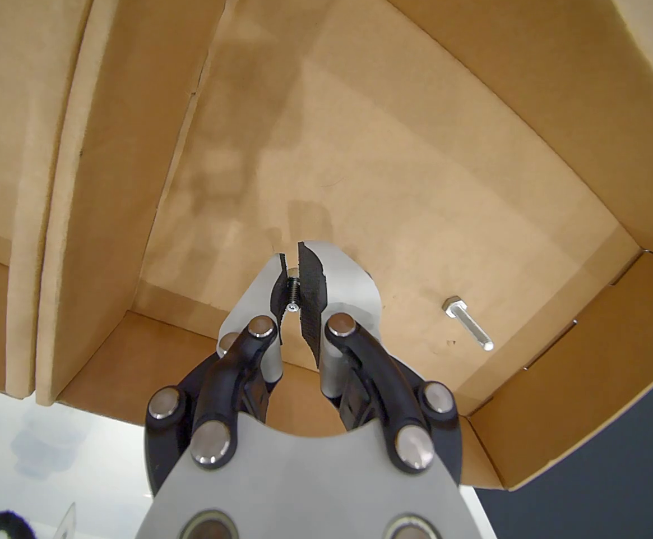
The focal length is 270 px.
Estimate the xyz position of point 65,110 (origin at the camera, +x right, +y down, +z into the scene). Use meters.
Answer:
(-0.064, -0.039, 0.058)

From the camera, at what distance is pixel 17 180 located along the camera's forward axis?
62 millimetres

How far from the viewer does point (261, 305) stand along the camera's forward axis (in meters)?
0.100

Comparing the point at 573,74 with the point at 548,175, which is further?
the point at 548,175

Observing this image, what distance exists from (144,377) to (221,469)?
110 mm

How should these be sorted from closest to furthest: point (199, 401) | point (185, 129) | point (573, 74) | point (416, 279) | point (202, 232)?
point (199, 401)
point (573, 74)
point (185, 129)
point (202, 232)
point (416, 279)

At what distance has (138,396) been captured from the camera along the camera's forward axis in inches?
4.95

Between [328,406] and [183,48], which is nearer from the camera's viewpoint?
[183,48]

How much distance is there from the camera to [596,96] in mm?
93

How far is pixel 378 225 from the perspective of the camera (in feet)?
0.505

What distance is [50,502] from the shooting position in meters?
0.277

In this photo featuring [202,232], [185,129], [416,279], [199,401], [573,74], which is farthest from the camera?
[416,279]

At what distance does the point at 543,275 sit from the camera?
0.618 ft

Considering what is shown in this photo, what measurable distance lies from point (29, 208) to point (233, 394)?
0.075 metres

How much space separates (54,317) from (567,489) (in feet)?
3.467

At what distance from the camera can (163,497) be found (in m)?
0.049

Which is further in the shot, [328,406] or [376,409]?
[328,406]

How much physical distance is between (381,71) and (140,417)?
0.194 m

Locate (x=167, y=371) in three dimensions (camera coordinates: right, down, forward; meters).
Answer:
(-0.088, 0.055, 0.143)

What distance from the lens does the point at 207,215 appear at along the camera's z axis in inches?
5.47

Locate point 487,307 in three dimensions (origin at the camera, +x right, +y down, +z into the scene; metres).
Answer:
(0.115, 0.028, 0.195)

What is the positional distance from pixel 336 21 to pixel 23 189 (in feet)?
0.415

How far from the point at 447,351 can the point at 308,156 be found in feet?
0.585
